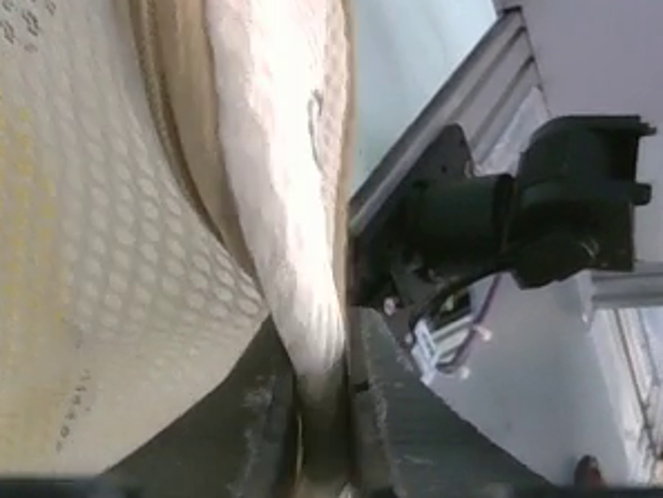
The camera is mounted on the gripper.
Question: From where the camera sits, does the point at (641, 320) lie nearer than the point at (639, 74)?
Answer: No

Question: Estimate the distance between the camera and the point at (418, 412). Report lengths in cm.
Answer: ~9.6 cm

Question: which one is more distant the point at (362, 215) or the point at (501, 148)
Answer: The point at (501, 148)

